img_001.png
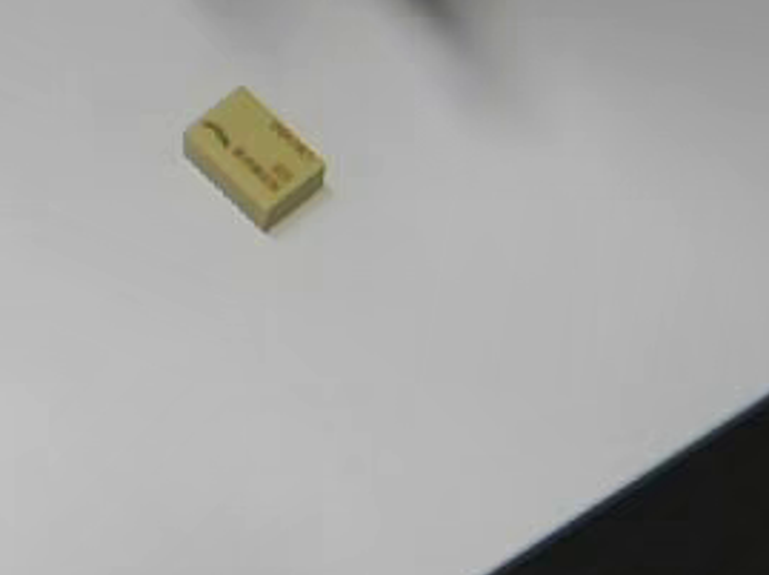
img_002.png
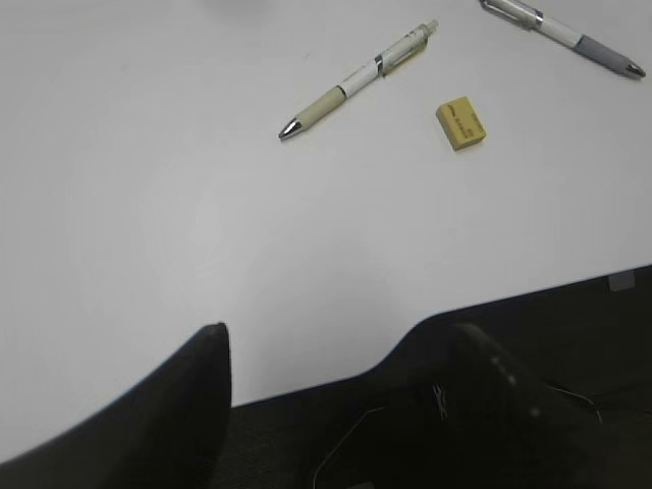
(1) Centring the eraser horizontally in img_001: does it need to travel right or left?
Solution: right
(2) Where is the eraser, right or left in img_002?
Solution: right
